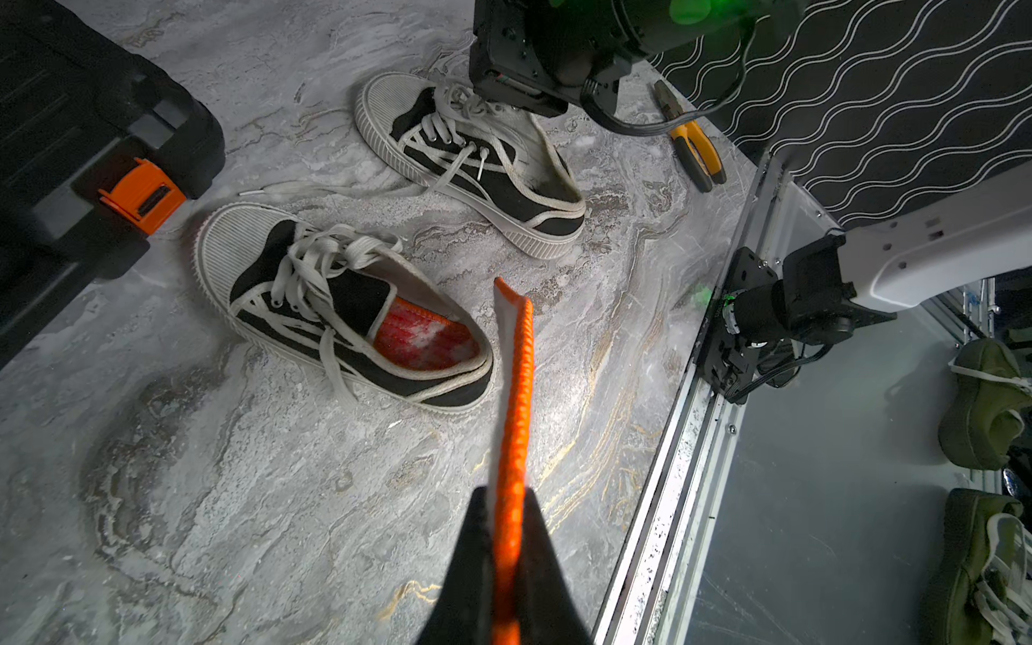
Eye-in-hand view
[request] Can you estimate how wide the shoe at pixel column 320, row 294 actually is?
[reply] 85 mm
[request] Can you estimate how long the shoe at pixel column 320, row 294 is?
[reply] 217 mm
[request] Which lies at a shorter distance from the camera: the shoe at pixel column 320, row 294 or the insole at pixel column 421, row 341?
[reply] the shoe
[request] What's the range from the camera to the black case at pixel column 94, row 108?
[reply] 218 mm
